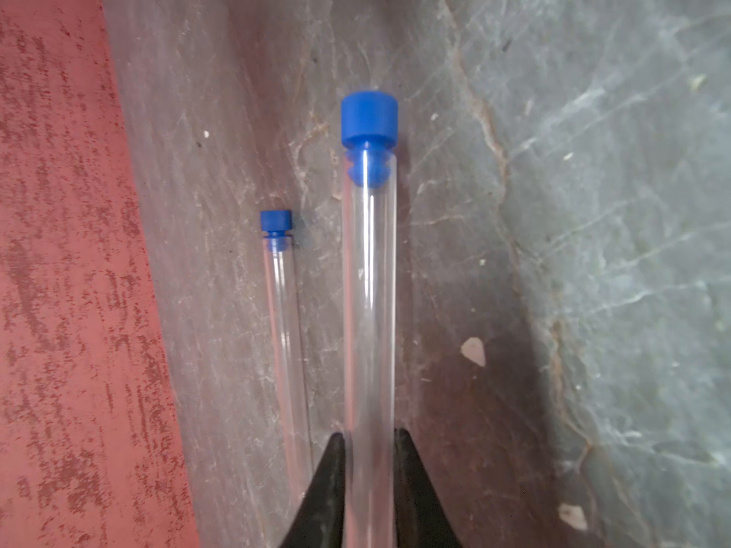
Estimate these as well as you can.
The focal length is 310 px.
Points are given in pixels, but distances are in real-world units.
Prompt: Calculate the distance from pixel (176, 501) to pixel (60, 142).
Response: 0.494 meters

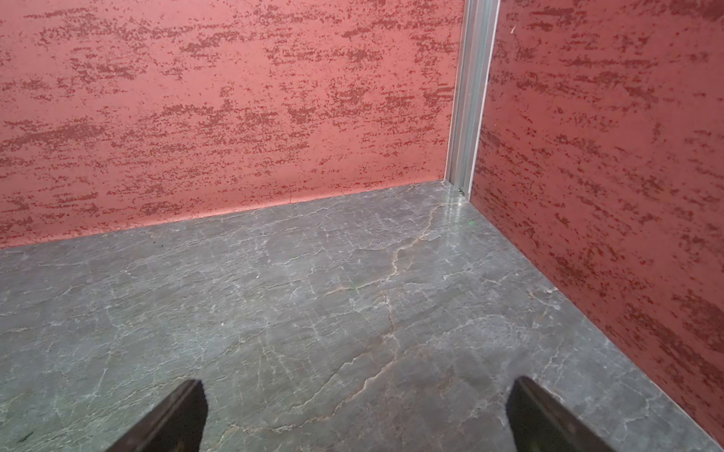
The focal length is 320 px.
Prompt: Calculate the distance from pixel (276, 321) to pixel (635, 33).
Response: 0.380 meters

